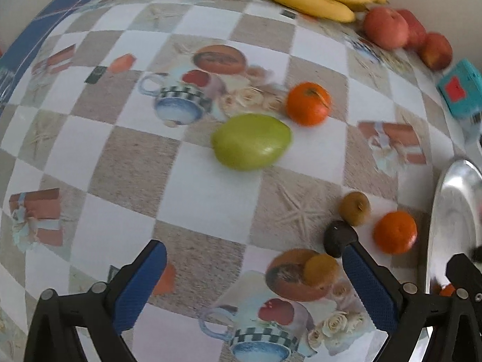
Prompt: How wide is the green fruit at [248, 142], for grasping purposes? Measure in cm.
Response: 4

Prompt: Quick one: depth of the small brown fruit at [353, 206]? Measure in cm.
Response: 14

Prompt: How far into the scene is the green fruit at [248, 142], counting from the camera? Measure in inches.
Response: 5

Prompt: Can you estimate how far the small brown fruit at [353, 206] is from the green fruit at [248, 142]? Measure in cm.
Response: 9

